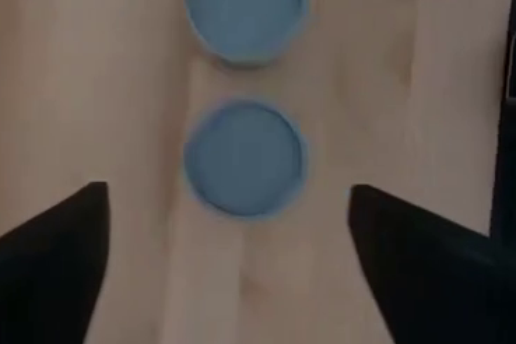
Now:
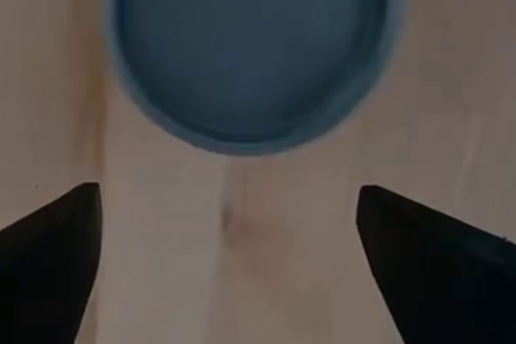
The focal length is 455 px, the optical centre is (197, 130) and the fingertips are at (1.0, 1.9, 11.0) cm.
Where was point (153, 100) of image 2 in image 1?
[203, 196]
